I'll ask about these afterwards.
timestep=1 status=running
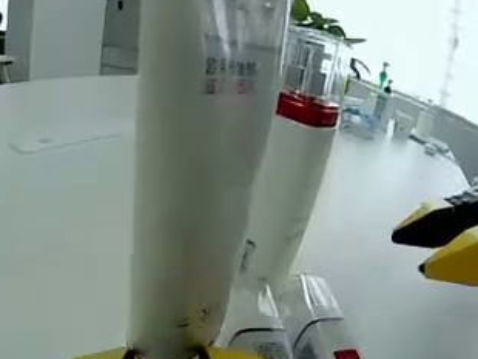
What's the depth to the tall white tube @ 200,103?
about 3.0 inches
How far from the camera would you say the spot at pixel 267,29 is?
about 3.4 inches
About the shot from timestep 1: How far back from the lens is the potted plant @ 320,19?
about 37.8 inches
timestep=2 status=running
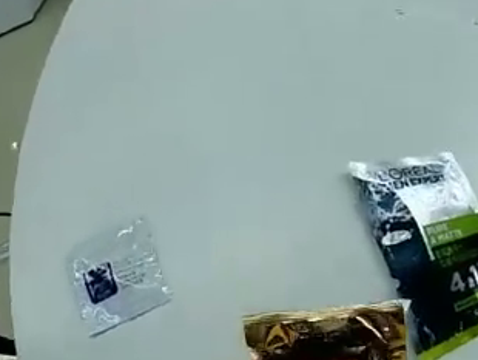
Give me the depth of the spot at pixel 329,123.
about 10.7 inches
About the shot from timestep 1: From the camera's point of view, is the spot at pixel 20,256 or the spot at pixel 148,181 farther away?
the spot at pixel 20,256
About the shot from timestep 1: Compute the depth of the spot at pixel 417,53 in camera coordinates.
about 72.8 inches
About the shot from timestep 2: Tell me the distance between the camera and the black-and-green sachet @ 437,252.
about 7.9 inches
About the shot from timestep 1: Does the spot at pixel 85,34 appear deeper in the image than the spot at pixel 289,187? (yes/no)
yes
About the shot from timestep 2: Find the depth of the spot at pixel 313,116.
about 10.8 inches
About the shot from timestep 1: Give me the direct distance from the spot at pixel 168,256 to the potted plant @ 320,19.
about 42.1 inches
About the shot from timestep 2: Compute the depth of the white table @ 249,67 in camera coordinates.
about 12.1 inches
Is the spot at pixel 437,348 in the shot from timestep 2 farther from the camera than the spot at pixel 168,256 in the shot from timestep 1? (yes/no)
yes
